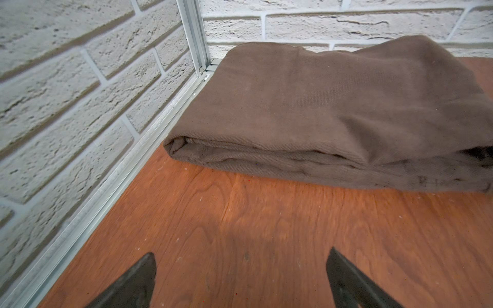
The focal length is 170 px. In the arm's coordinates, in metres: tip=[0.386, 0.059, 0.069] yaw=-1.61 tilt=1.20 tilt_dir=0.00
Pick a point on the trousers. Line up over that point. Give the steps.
Trousers: pixel (320, 106)
Going straight down, the gripper lands at: (249, 279)
Gap right in the image ≈ 0.101 m
Gap up in the image ≈ 0.169 m
Image right, in the arm's axes = (cos(yaw), sin(yaw)) = (cos(-1.61), sin(-1.61)) = (-0.039, -0.999)
Image up, in the arm's axes = (-sin(yaw), cos(yaw)) = (0.999, -0.039)
Move = gap right × image right + gap up × image up = 0.101 × (-0.039, -0.999) + 0.169 × (0.999, -0.039) = (0.165, -0.107) m
New position = tip + move = (0.386, 0.059) + (0.165, -0.107) = (0.551, -0.048) m
Length of the move = √(0.165² + (-0.107)²) = 0.197 m
Already lined up (within 0.02 m)? 0.197 ≥ 0.02, so no
